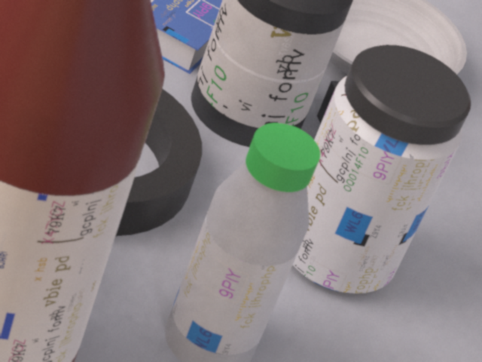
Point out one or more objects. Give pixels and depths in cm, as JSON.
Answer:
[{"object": "jar", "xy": [379, 165], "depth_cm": 72.0}]

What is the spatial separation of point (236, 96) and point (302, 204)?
17.9cm

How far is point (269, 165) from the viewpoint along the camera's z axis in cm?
64.2

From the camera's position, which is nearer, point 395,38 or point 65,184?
point 65,184

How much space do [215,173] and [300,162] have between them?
18.2cm

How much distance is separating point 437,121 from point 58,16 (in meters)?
0.25

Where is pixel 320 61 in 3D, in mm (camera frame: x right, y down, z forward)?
(43, -65, 822)

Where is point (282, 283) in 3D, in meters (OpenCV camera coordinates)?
(0.019, 0.047, 0.689)

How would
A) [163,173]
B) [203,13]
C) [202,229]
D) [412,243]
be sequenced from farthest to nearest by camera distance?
[203,13], [412,243], [163,173], [202,229]

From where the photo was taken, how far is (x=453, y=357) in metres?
0.77

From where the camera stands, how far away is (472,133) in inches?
36.23

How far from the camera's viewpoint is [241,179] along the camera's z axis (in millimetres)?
659

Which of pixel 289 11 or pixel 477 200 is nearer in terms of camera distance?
pixel 289 11

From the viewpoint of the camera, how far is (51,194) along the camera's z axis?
1.810ft

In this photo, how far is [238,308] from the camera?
2.250ft

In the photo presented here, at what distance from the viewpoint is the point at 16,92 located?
1.727 ft

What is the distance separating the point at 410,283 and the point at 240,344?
135 millimetres

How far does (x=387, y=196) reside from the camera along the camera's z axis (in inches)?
28.79
